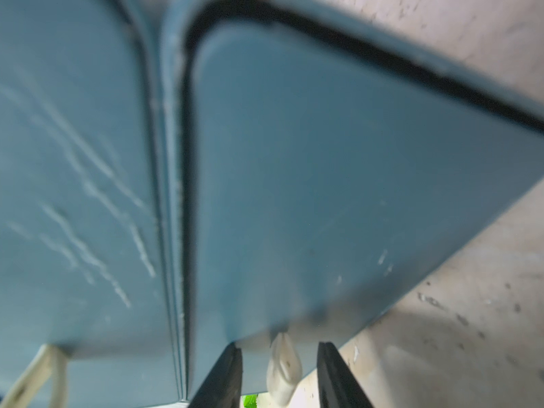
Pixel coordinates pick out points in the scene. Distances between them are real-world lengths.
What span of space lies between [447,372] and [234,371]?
6.5 centimetres

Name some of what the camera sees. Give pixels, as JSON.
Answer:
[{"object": "white handle", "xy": [283, 367]}]

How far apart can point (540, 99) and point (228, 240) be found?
3.06 inches

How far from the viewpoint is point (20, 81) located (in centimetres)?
3.5

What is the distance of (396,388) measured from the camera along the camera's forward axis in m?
0.077

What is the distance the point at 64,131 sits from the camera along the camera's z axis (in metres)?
0.038

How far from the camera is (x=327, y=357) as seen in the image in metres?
0.079

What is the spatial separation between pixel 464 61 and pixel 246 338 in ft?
0.372

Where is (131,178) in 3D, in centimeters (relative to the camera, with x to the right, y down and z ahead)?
(-2.5, -0.4, 4.3)

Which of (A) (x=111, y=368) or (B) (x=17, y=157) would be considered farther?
(A) (x=111, y=368)

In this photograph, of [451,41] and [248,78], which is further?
[451,41]

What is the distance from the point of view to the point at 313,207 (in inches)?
1.94

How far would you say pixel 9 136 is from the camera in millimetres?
37

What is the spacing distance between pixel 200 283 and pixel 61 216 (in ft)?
0.107

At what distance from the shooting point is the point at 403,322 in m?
0.078

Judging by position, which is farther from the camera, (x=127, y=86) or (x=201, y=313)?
(x=201, y=313)

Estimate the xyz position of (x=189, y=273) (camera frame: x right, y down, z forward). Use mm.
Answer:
(-21, 17, 59)

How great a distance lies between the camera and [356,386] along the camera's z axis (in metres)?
0.065
